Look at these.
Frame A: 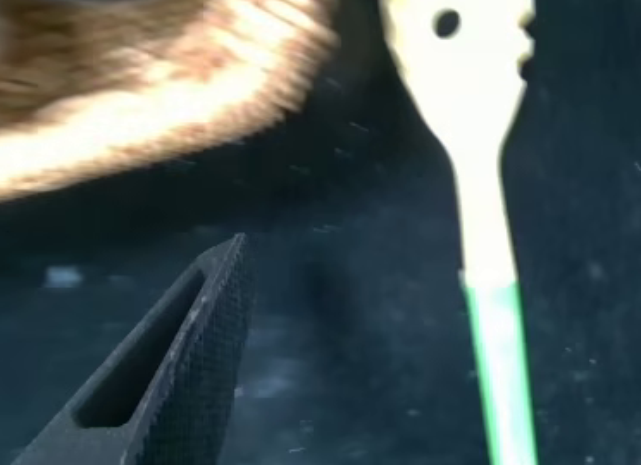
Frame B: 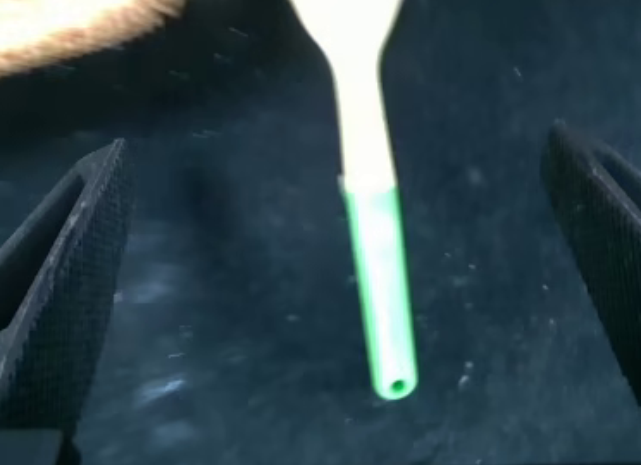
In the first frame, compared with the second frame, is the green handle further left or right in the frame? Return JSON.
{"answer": "right"}
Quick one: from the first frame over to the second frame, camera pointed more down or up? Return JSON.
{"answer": "down"}
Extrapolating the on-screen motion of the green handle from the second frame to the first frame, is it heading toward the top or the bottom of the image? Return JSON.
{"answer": "the bottom"}
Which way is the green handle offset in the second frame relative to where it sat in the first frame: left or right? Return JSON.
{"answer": "left"}
